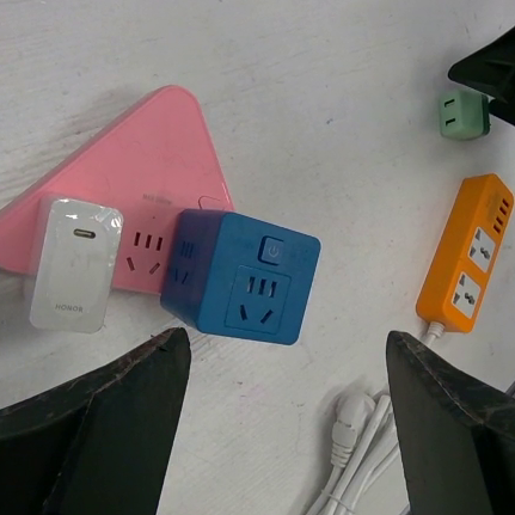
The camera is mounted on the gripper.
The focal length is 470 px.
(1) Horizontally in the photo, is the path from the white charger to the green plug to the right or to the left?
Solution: right
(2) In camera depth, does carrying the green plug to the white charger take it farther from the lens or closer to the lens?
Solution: closer
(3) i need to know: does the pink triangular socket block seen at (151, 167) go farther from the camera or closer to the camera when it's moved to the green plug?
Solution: farther
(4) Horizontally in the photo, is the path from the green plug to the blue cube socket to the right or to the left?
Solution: left
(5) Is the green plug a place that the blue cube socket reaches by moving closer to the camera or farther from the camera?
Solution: farther
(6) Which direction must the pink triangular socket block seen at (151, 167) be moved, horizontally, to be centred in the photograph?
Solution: right
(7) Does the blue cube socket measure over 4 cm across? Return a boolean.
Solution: true
